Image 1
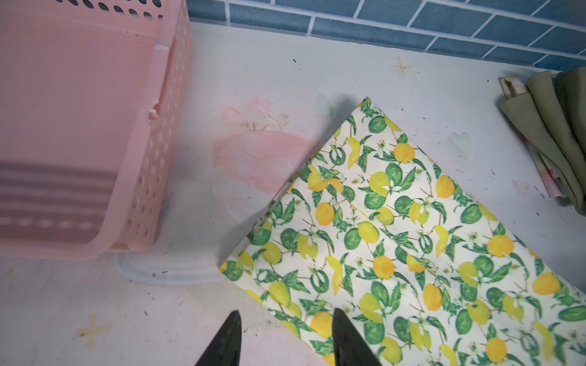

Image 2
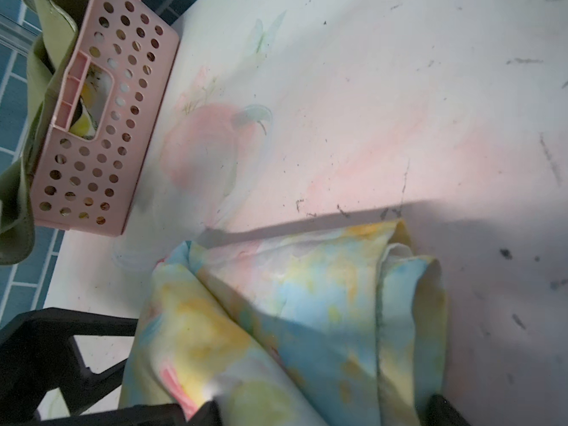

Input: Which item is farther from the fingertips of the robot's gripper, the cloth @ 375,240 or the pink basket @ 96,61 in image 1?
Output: the pink basket
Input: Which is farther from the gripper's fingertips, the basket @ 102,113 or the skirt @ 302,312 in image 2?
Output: the basket
